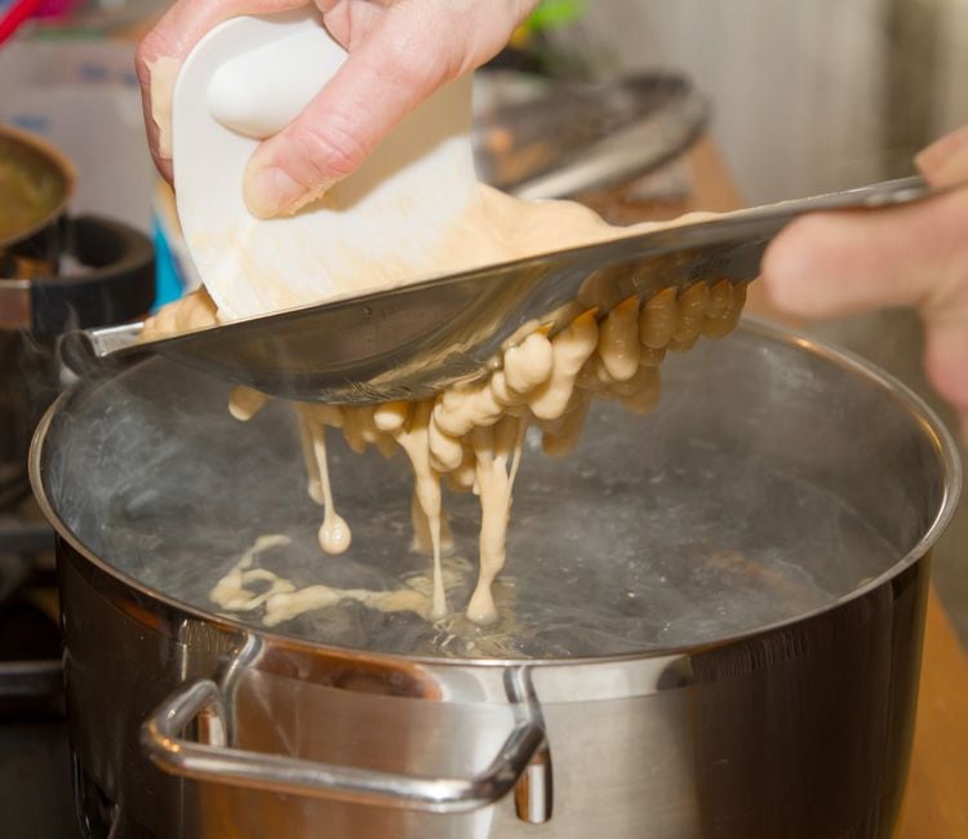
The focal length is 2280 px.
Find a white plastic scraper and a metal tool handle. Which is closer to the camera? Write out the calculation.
White plastic scraper: pixel (332, 226), depth ≈ 67.1 cm
Metal tool handle: pixel (323, 772), depth ≈ 53.4 cm
Comparison: 53.4 < 67.1
Closer: metal tool handle
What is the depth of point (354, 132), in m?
0.631
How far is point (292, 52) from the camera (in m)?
0.656
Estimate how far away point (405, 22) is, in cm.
63.6
